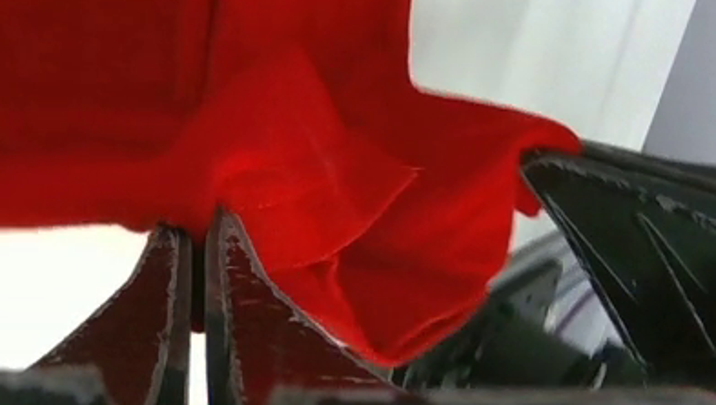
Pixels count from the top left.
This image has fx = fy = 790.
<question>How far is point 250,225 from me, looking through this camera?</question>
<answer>17.2 centimeters</answer>
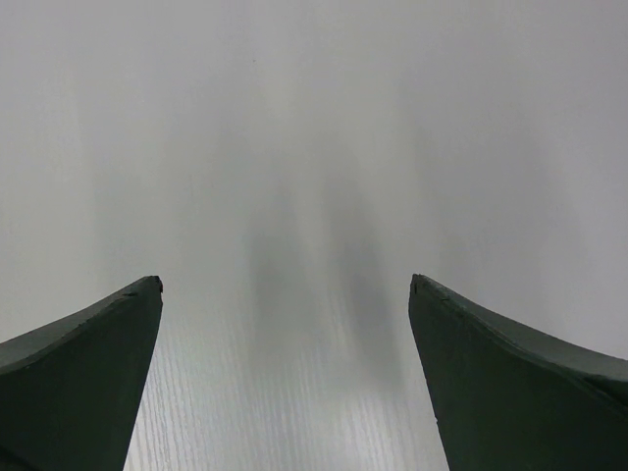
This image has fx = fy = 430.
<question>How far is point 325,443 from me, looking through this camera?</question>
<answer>21.3 centimeters</answer>
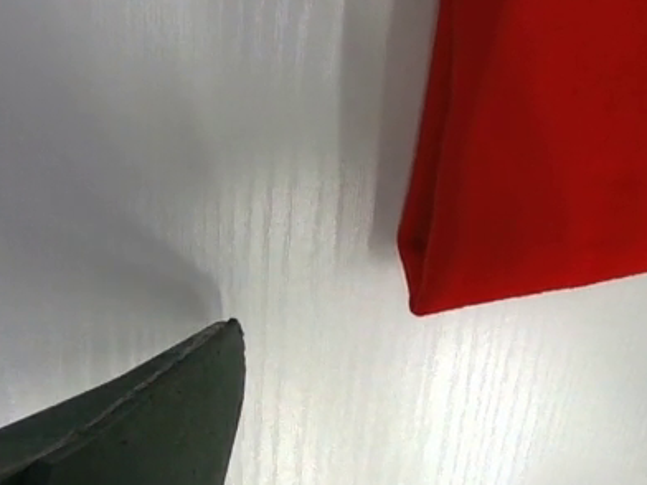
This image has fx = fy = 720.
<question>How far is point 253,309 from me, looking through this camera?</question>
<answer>16.2 centimeters</answer>
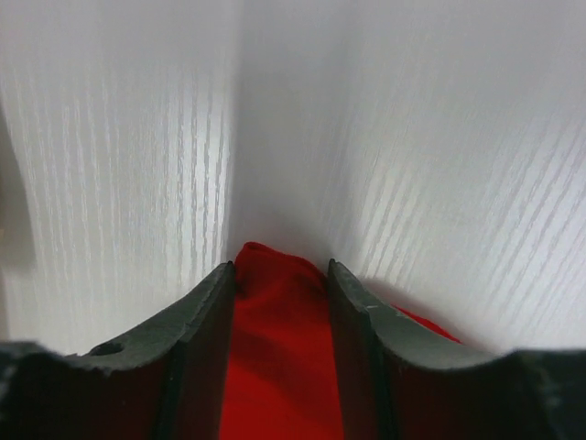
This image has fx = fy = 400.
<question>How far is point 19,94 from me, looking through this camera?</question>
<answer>12.5 centimeters</answer>
